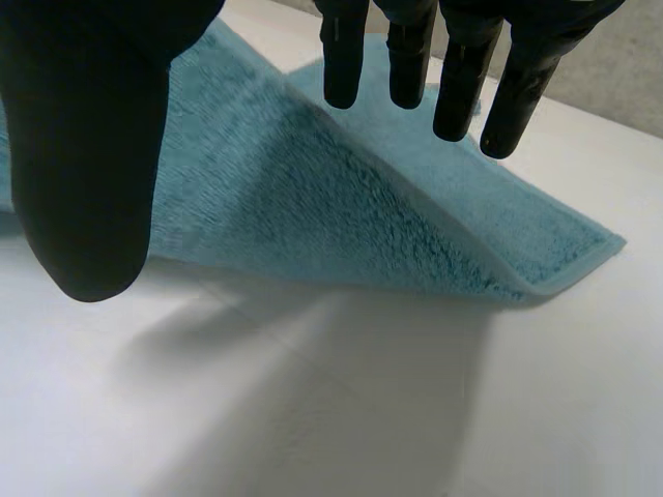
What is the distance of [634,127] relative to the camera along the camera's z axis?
500mm

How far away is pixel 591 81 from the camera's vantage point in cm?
50.5

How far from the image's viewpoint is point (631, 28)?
46.5 centimetres

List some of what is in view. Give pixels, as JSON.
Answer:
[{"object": "lifted towel", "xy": [343, 217]}]

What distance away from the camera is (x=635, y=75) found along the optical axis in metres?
0.48

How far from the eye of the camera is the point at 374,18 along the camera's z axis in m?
0.62
